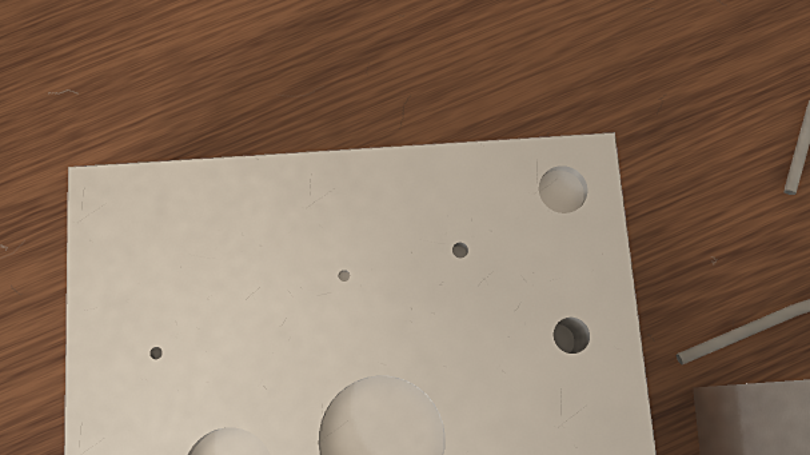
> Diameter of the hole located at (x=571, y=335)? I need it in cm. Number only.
1.4
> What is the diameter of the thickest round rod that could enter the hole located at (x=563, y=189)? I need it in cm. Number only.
1.9
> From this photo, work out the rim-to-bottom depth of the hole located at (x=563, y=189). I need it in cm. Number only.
0.6
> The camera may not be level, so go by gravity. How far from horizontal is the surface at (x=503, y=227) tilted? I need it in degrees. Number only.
0
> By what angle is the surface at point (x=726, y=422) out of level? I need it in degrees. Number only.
90
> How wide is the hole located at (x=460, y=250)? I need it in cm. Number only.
0.6
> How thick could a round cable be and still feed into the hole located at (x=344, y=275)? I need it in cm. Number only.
0.5
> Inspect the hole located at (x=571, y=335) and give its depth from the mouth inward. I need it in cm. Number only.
2.6
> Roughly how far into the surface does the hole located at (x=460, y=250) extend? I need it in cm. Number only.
0.8
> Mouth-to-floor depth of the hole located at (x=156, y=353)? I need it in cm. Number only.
0.5
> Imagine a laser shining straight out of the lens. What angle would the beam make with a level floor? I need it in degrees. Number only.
77
